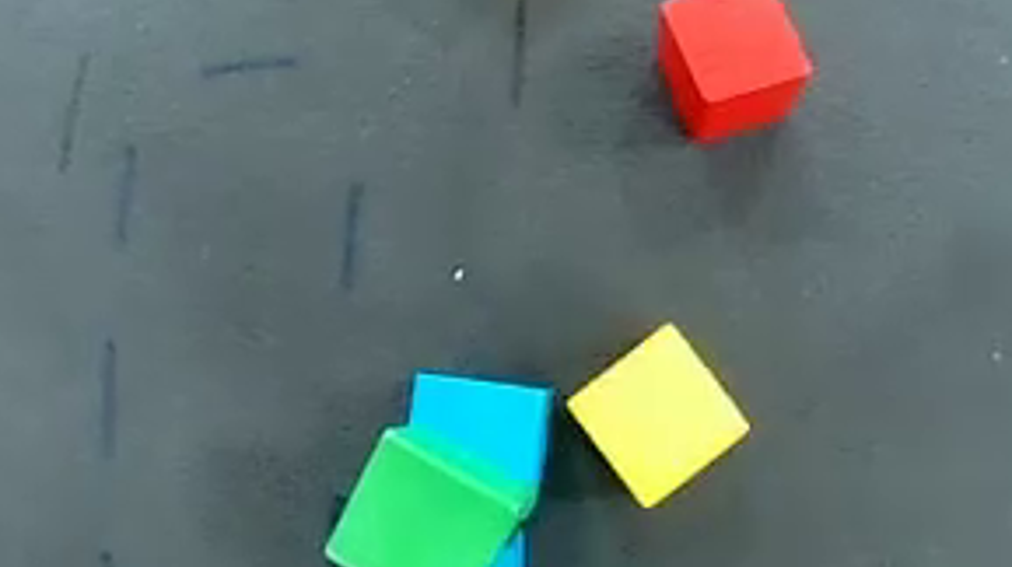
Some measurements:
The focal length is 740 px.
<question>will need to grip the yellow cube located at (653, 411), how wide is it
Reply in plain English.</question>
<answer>That'd be about 3 cm.</answer>
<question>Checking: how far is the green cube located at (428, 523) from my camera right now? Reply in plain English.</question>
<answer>14 cm or so.</answer>
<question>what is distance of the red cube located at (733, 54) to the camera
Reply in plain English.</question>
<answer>Depth: 16 cm.</answer>
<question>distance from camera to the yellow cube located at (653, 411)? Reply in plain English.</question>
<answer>I'd estimate 16 cm.</answer>
